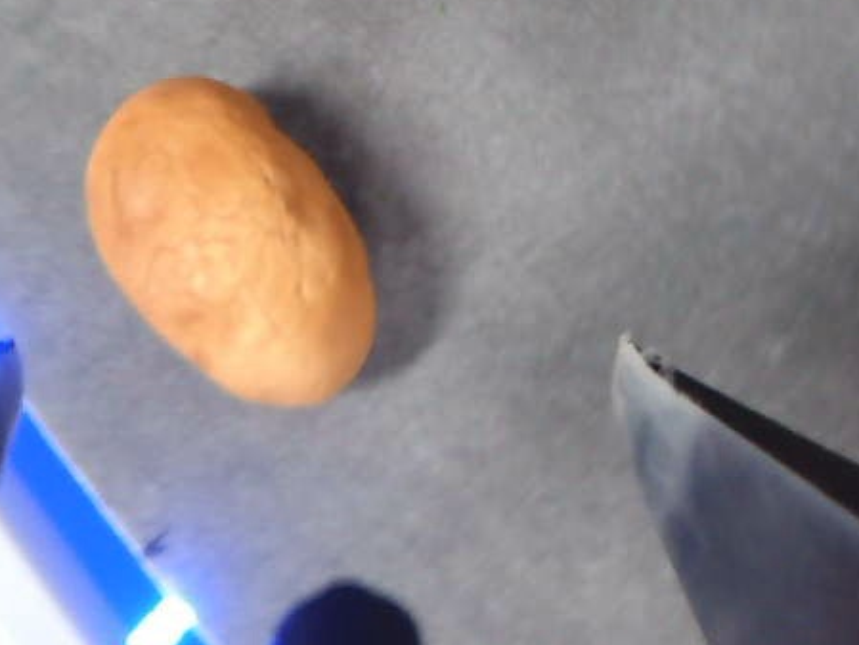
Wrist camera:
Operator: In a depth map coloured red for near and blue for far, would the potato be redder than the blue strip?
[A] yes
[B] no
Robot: B
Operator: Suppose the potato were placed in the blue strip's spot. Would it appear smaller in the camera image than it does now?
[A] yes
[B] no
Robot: B
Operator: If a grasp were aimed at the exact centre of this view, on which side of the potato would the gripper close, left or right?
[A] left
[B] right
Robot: B
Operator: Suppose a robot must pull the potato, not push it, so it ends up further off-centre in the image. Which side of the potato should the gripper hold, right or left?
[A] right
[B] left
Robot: B
